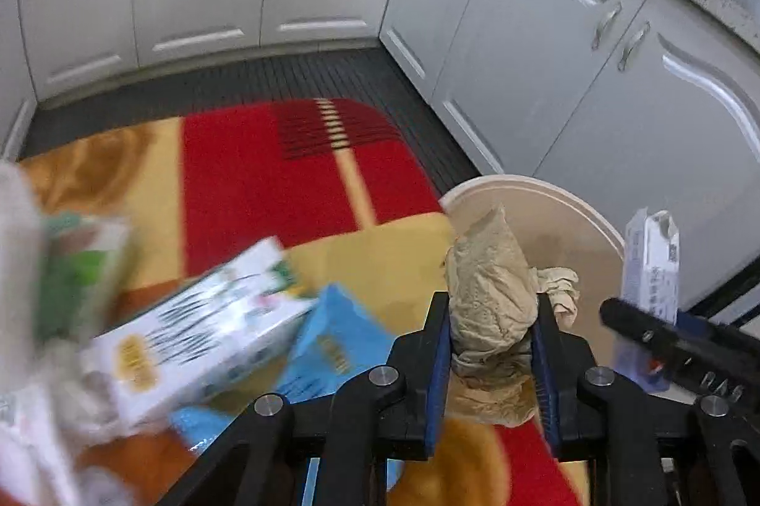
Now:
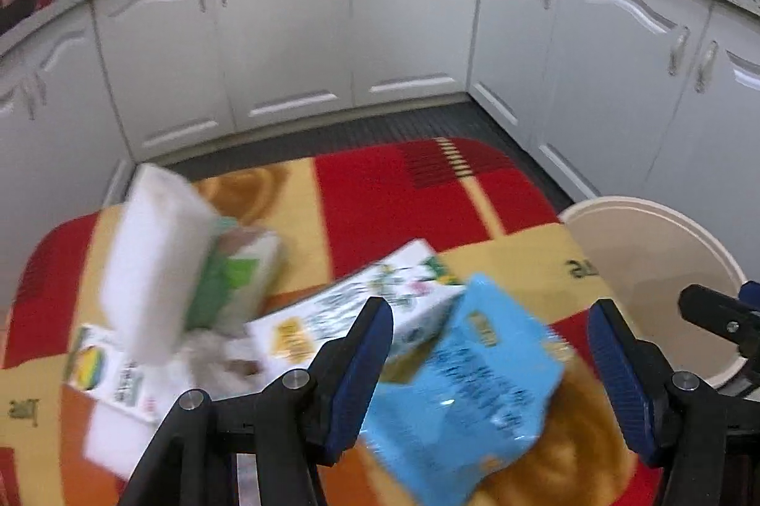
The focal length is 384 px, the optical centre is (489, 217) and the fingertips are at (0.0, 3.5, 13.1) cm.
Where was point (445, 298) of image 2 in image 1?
[293, 315]
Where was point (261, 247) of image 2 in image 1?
[112, 237]
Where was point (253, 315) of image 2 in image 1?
[104, 322]
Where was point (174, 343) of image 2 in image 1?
[27, 364]
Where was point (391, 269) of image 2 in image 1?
[236, 276]
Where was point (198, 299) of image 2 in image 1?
[46, 311]
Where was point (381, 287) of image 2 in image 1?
[223, 300]
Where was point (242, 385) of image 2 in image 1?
[98, 407]
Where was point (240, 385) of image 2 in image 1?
[95, 407]
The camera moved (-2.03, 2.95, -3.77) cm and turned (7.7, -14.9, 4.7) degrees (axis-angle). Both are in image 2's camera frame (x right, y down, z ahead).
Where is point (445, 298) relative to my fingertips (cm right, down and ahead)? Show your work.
Match in image 1: (293, 315)
Lens distortion: too large to triangulate
Depth ~ 20.5 cm
Right of the camera = (x - centre x) * depth / focal length = (445 - 489) * 20.5 / 384 = -2.3 cm
Down from the camera = (y - centre y) * depth / focal length = (298 - 217) * 20.5 / 384 = 4.3 cm
From the fingertips = (right, down, depth) - fingertips = (-2.3, 4.3, 20.5) - (0.0, 3.5, 13.1) = (-2.3, 0.8, 7.4) cm
Between the fingers? no
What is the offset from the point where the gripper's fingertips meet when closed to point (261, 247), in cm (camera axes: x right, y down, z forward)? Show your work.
Match in image 1: (112, 237)
Lens distortion: too large to triangulate
Depth ~ 22.4 cm
Right of the camera ~ -15.3 cm
Down from the camera ~ 2.0 cm
From the fingertips = (right, down, depth) - fingertips = (-15.3, 2.0, 22.4) - (0.0, 3.5, 13.1) = (-15.3, -1.5, 9.3) cm
Between the fingers? no
